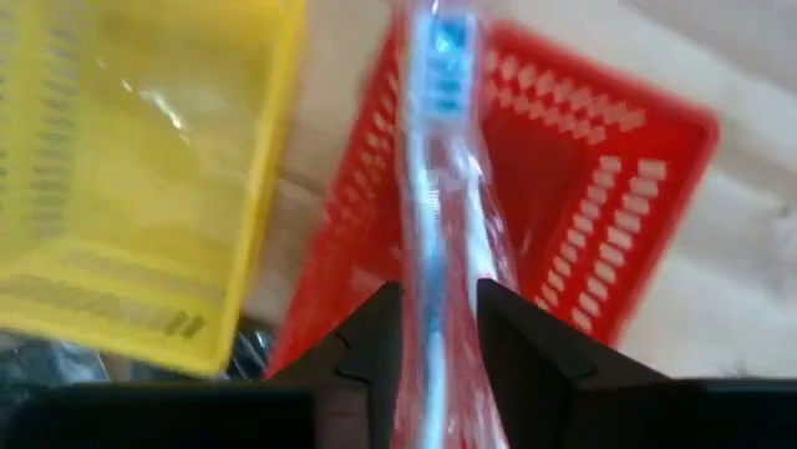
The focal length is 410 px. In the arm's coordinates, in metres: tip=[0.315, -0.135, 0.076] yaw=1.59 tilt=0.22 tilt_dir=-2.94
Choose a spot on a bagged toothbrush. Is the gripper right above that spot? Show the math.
Bagged toothbrush: pixel (438, 187)
Spot straight below the gripper: (435, 238)
Gap right in the picture ≈ -0.001 m
Gap up in the picture ≈ 0.028 m
Picture right, in the arm's axes = (cos(yaw), sin(yaw)) = (cos(1.59), sin(1.59)) = (-0.019, 1.000)
Picture up, in the arm's axes = (-sin(yaw), cos(yaw)) = (-1.000, -0.019)
Move = gap right · picture right + gap up · picture up = -0.001 · (-0.019, 1.000) + 0.028 · (-1.000, -0.019) = (-0.028, -0.002) m
New position = tip + move = (0.315, -0.135) + (-0.028, -0.002) = (0.287, -0.137) m
Distance to move = √((-0.028)² + (-0.002)²) = 0.028 m
Lined up (within 0.02 m)? 0.028 ≥ 0.02, so no
